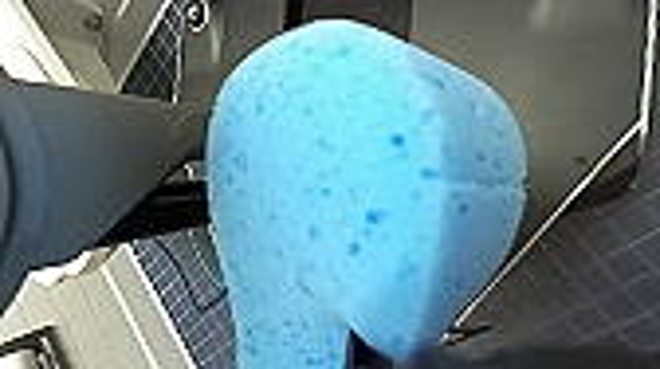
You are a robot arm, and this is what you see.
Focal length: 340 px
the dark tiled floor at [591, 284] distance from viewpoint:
0.603 m
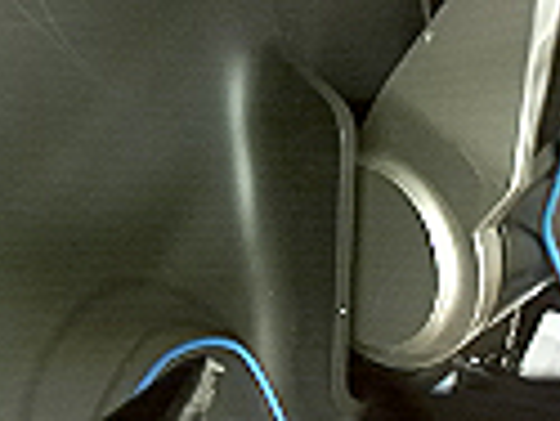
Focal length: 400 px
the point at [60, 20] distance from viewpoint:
0.150 m
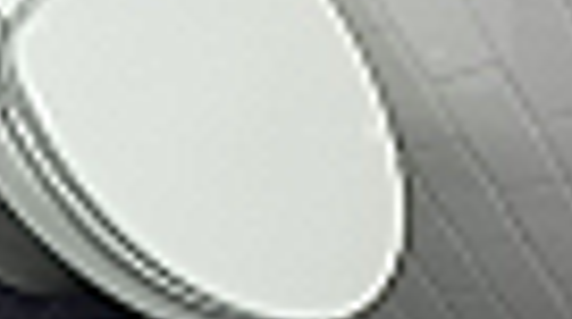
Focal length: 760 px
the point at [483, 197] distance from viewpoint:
0.920 m
